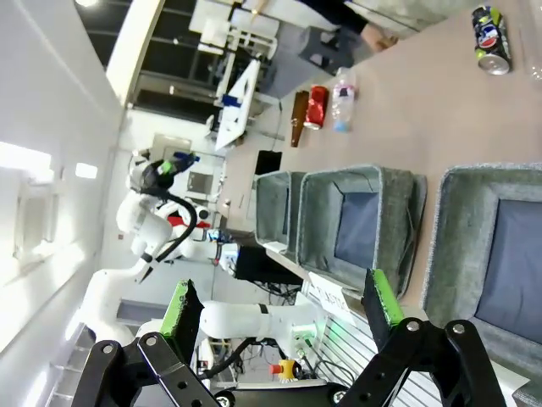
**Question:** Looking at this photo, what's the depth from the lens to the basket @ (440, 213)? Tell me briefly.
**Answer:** That's 29.5 centimetres.

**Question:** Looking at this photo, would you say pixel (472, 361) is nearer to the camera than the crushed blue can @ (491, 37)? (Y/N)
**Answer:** Y

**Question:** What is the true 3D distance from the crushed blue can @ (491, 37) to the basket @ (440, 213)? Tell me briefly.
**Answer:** Around 23.0 centimetres, point to point.

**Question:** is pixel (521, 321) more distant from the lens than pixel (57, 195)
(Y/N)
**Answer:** N

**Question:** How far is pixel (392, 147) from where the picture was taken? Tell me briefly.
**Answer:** Estimated at 52.7 centimetres.

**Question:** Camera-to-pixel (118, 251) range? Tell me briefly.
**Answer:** Around 483.1 centimetres.

